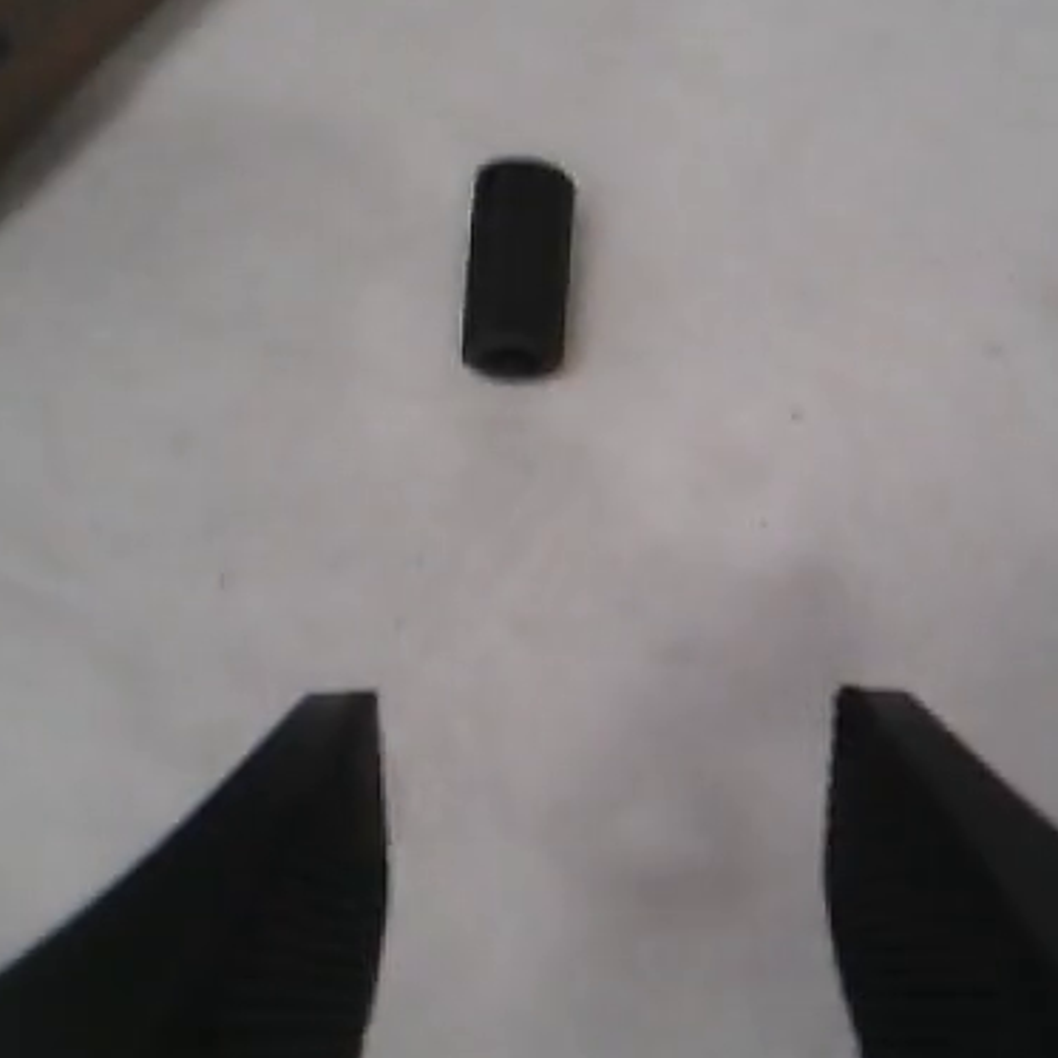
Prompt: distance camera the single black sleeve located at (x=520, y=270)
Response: 23.6 cm

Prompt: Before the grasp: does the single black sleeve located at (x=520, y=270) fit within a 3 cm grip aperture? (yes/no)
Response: yes

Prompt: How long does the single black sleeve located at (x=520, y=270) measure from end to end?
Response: 3.9 cm

